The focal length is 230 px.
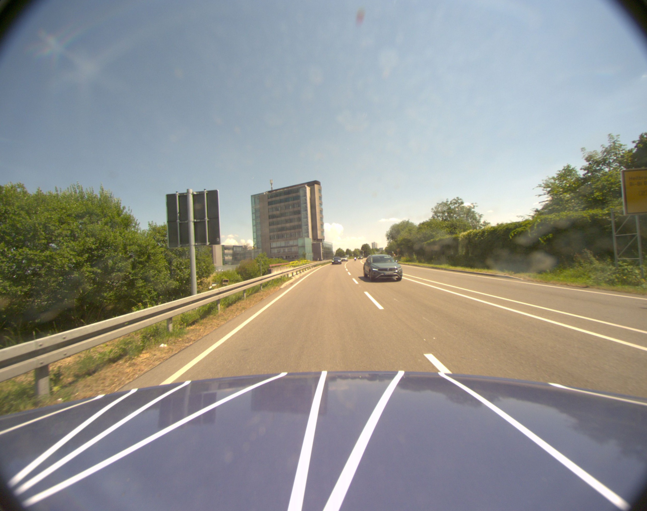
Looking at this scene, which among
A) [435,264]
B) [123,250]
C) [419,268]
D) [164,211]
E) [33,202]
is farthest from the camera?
[435,264]

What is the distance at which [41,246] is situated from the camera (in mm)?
8326

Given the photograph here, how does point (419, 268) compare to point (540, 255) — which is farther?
point (419, 268)

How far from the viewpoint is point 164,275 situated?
1891 cm

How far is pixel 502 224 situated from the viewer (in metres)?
16.8

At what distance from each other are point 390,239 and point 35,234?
245 ft

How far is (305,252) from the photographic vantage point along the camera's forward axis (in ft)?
238

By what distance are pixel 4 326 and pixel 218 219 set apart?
487 inches

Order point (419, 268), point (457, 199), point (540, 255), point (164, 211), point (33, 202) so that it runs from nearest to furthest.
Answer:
point (164, 211) < point (33, 202) < point (540, 255) < point (419, 268) < point (457, 199)

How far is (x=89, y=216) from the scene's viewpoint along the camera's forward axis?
12427mm

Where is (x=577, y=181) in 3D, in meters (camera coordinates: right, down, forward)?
(15.62, -4.75, 14.06)

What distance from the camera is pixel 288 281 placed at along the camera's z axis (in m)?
13.9

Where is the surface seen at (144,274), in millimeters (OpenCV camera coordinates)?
(-10730, 994, 13534)

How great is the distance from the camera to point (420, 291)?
1007 cm

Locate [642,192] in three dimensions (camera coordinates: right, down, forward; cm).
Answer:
(1207, -248, 862)

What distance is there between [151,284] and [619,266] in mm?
24946

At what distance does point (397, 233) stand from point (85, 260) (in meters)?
70.5

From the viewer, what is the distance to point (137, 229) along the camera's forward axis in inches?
592

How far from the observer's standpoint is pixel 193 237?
26.8ft

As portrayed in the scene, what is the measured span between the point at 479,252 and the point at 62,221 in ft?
83.9

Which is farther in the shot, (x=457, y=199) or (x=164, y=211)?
(x=457, y=199)

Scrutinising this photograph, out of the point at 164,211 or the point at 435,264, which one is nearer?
the point at 164,211

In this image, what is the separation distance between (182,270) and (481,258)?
25.9 m
